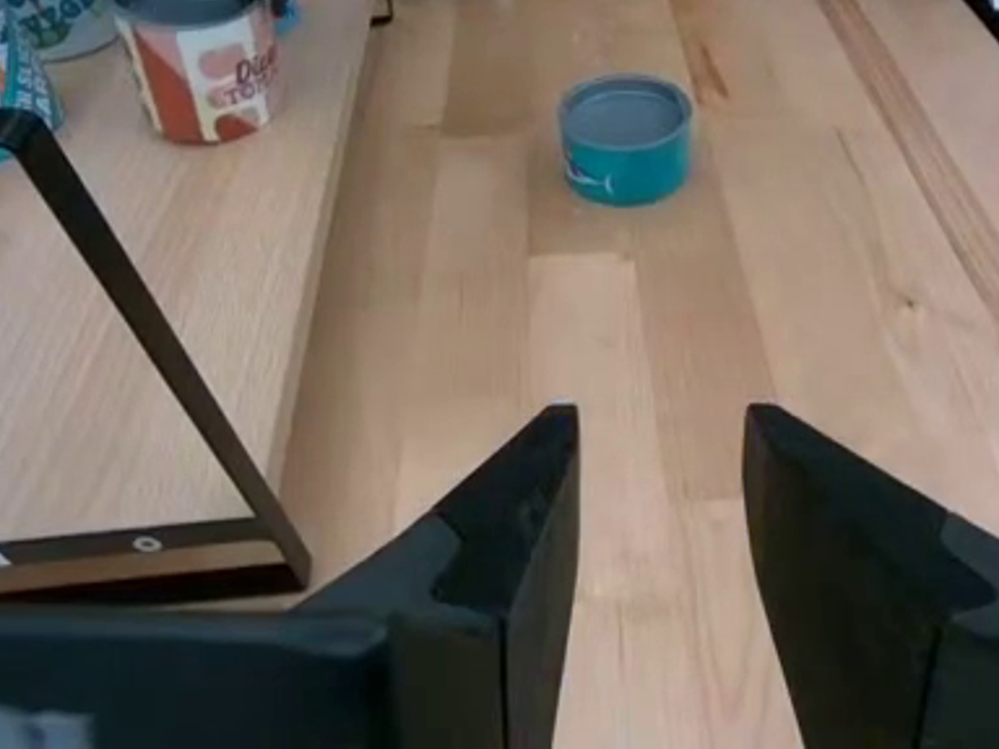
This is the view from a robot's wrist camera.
To fit around the teal can at 628,113, the fingers should spread 6.0 cm.
From the camera's viewpoint, the closer of the teal can at 628,113 and the pink-labelled can at 199,42 is the pink-labelled can.
